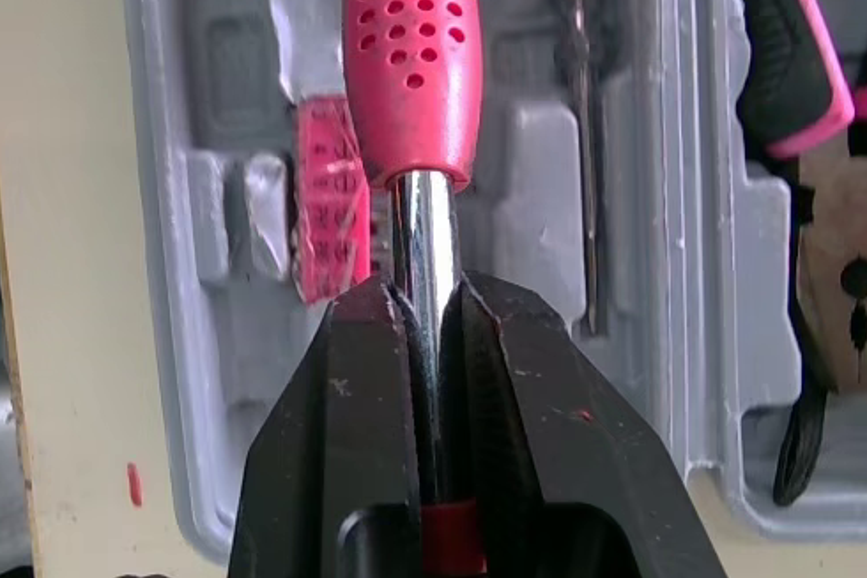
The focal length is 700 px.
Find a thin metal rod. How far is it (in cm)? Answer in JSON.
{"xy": [427, 255], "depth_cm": 9.4}
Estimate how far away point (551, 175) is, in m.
0.156
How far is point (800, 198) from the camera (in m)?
0.154
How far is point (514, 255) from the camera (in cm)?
15.9
